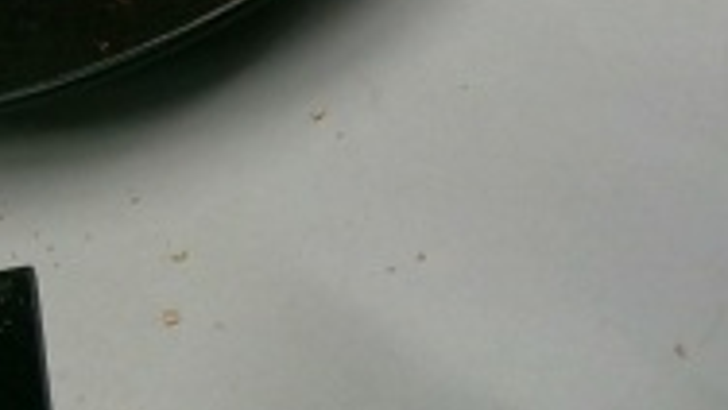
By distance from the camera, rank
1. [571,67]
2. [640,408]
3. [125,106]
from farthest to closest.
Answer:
[125,106] → [571,67] → [640,408]

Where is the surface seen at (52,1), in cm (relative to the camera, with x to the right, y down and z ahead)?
(-7.1, -4.7, 19.5)

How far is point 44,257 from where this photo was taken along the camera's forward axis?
16.3cm

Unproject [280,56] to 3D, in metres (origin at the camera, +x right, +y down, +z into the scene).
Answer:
(-0.018, -0.032, 0.183)

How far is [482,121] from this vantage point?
0.524 feet

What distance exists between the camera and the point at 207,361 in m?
0.141

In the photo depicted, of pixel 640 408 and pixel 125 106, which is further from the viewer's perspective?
pixel 125 106

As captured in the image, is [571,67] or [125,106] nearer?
[571,67]

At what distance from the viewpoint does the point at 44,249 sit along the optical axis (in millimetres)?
164

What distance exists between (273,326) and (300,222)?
2.2cm

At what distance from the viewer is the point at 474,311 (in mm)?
135

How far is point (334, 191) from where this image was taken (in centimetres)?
15.7

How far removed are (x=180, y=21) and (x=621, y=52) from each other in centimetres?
8.5

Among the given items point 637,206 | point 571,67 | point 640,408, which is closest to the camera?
point 640,408

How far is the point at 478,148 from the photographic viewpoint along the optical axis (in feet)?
0.510

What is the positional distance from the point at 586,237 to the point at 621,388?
0.027m

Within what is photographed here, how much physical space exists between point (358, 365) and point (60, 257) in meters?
0.065

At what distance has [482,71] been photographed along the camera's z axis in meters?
0.168

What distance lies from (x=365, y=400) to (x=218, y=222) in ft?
0.157

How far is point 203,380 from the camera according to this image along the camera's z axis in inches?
5.45

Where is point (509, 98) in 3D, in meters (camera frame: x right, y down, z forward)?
(0.028, -0.020, 0.161)

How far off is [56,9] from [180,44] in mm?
50

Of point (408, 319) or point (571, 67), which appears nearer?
point (408, 319)
